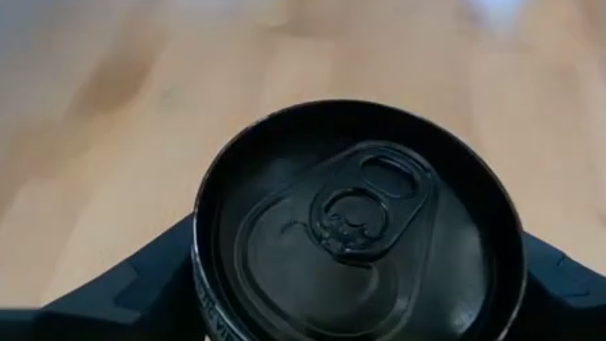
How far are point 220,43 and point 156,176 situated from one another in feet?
0.44

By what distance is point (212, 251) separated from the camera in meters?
0.07

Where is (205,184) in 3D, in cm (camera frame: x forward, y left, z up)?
(7.2, 1.6, -0.2)

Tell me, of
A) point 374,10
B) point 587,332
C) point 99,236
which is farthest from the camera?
point 374,10

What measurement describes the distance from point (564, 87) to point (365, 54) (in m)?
0.14

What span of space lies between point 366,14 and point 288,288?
0.34m

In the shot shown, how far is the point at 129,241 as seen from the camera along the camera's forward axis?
0.25 meters

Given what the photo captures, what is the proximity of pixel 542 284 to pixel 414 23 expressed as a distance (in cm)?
32.4

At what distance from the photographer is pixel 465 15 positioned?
363 millimetres

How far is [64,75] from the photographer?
0.33 m

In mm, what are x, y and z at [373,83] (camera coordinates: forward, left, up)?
(318, -50, 63)

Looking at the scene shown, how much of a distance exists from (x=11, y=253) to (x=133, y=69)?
160 millimetres

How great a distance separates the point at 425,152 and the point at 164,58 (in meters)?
0.30

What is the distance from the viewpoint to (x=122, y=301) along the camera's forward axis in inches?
2.40

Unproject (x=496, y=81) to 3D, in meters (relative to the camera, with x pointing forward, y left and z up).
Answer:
(0.316, -0.137, 0.063)

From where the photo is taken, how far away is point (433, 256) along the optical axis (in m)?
0.07

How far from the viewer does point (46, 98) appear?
0.32 metres

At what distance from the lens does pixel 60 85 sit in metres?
0.32

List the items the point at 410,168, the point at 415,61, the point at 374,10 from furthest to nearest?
the point at 374,10
the point at 415,61
the point at 410,168

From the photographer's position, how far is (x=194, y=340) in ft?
0.26

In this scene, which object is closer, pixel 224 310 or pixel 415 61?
pixel 224 310

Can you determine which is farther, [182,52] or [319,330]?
[182,52]

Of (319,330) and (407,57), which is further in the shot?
(407,57)
